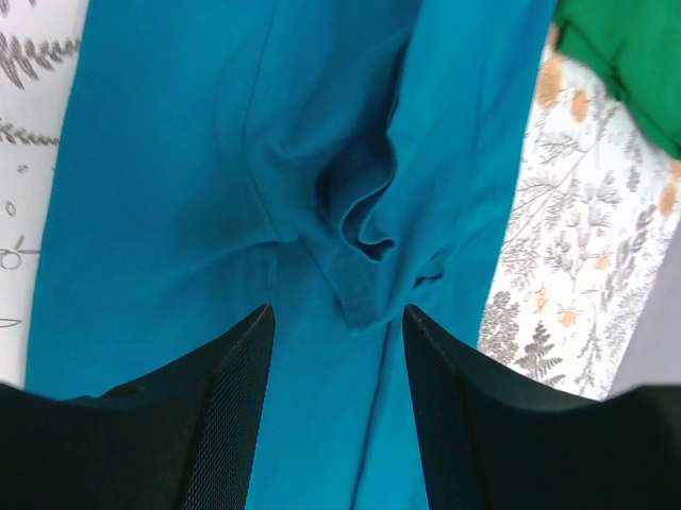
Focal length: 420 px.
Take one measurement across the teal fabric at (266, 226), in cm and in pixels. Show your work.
Physical size ≈ 24.4 cm
Edge pixels: (54, 181), (492, 275)
Size in the image = √((492 − 54)² + (275 − 181)²) = 448 px
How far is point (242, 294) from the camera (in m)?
0.200
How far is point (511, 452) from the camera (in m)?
0.053
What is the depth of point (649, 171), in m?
0.358
